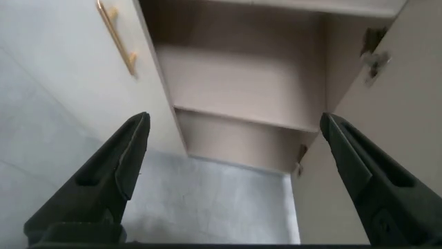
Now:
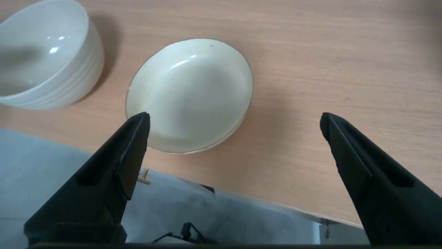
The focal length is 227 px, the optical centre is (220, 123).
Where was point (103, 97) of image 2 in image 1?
out of view
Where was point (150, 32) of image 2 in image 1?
out of view
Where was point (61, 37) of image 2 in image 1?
out of view
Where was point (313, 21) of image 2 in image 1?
out of view
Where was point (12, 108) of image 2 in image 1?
out of view
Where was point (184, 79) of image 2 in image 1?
out of view
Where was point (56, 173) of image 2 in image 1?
[17, 108]
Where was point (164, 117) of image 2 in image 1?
out of view
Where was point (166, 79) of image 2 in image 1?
out of view
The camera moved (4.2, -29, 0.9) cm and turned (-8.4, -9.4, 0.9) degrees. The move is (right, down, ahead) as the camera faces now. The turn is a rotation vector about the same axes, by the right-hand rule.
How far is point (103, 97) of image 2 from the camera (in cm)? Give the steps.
In image 1: out of view, so can't triangulate
Depth: about 29.4 cm
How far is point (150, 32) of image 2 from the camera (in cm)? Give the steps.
In image 1: out of view, so can't triangulate
Depth: about 32.5 cm
